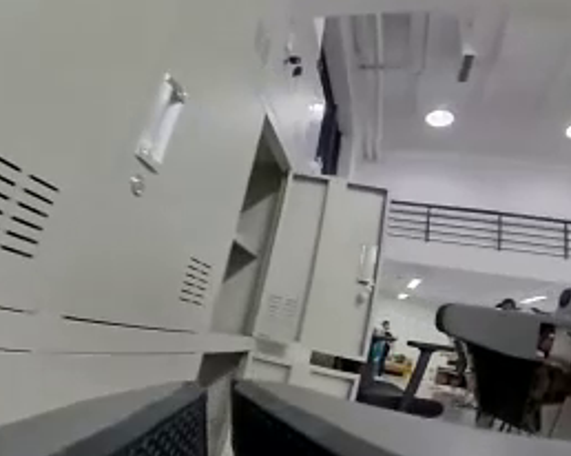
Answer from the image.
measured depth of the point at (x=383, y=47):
486 centimetres
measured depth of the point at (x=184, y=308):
43 centimetres
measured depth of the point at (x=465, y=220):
644 centimetres
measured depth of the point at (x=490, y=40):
435 centimetres
